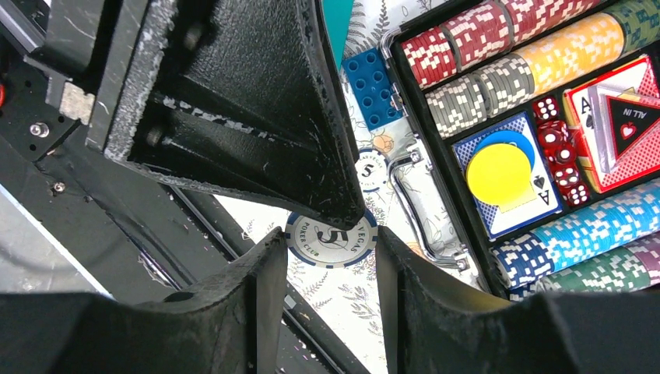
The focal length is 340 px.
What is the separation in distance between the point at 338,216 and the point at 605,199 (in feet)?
0.921

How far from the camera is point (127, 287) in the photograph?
338mm

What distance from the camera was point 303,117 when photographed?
10.0cm

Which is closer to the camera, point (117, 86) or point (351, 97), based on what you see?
point (117, 86)

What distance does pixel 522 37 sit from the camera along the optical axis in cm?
24.8

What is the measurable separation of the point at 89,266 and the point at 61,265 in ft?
0.096

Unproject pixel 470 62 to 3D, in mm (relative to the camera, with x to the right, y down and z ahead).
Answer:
(104, -97, 253)

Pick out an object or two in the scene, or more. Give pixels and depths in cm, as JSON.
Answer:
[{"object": "case handle", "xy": [413, 210], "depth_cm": 30.9}, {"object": "yellow dealer disc", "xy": [497, 174], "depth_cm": 26.8}, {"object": "white-and-blue poker chip", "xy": [331, 241], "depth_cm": 14.3}]

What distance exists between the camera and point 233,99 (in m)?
0.097

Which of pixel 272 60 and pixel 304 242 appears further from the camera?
pixel 304 242

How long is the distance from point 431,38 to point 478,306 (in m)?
0.249

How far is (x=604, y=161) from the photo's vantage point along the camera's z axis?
268mm

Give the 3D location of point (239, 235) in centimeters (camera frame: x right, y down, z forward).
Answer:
(-9.2, 4.4, 32.9)

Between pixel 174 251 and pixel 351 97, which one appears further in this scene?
pixel 174 251

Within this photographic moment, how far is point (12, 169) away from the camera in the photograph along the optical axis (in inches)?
12.57

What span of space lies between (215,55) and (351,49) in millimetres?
224

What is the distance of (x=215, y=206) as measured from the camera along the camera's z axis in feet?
1.061

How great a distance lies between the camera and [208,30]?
8.7cm
